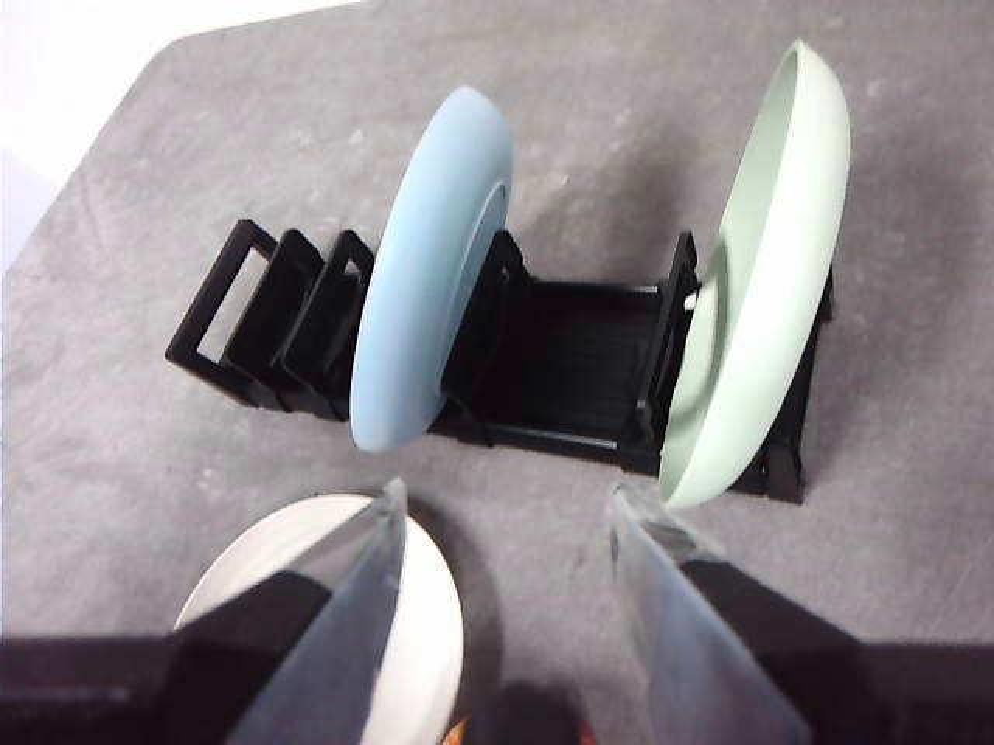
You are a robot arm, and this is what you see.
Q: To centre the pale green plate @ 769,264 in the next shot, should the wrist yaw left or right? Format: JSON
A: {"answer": "right"}
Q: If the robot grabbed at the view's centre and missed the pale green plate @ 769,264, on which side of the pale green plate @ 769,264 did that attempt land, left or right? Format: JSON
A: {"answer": "left"}
